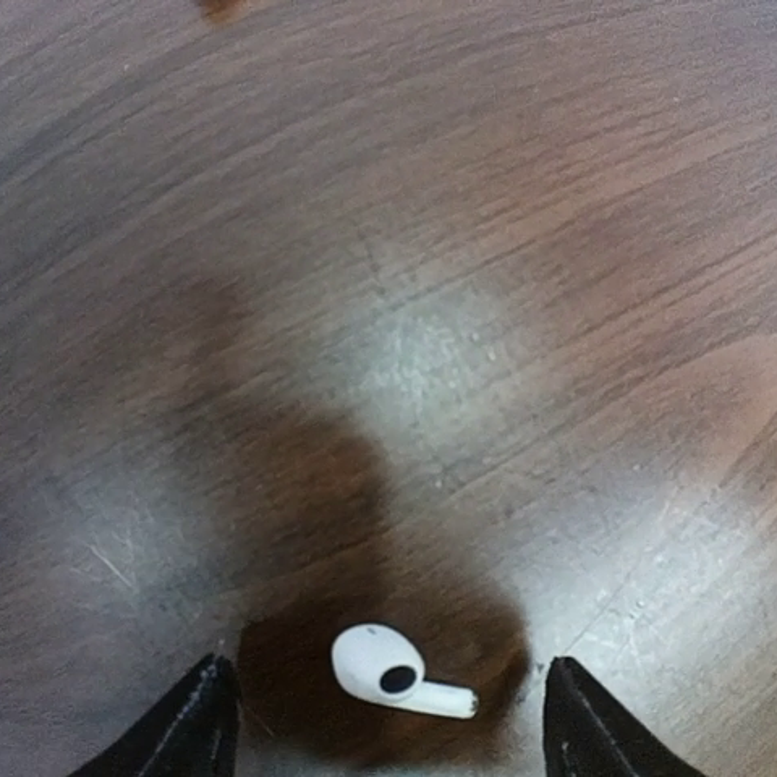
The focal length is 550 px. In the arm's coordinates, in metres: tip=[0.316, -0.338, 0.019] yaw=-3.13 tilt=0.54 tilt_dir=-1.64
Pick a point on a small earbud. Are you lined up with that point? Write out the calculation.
Small earbud: pixel (379, 667)
Spot straight below the gripper: (389, 674)
Gap right in the picture ≈ -0.002 m
Gap up in the picture ≈ 0.002 m
Picture right, in the arm's axes = (cos(yaw), sin(yaw)) = (cos(-3.13), sin(-3.13)) = (-1.000, -0.012)
Picture up, in the arm's axes = (-sin(yaw), cos(yaw)) = (0.012, -1.000)
Move = gap right × picture right + gap up × picture up = -0.002 × (-1.000, -0.012) + 0.002 × (0.012, -1.000) = (0.002, -0.002) m
Target = tip + move = (0.316, -0.338) + (0.002, -0.002) = (0.318, -0.340) m
Length of the move = √(0.002² + (-0.002)²) = 0.003 m
Lined up (within 0.02 m)? 0.003 < 0.02, so yes
